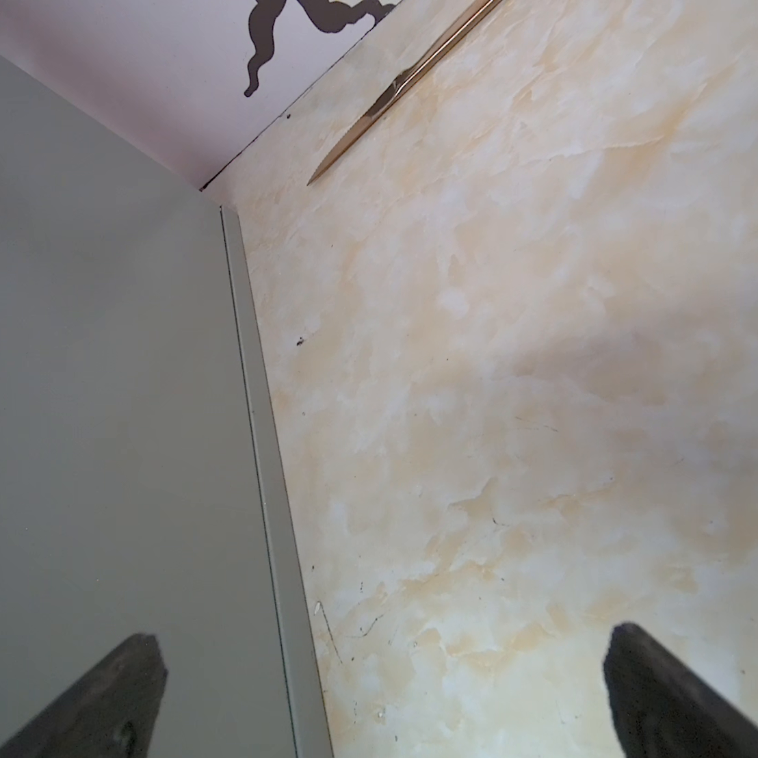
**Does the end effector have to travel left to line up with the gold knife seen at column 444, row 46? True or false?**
False

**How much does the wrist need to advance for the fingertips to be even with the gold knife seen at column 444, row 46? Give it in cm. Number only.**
34.8

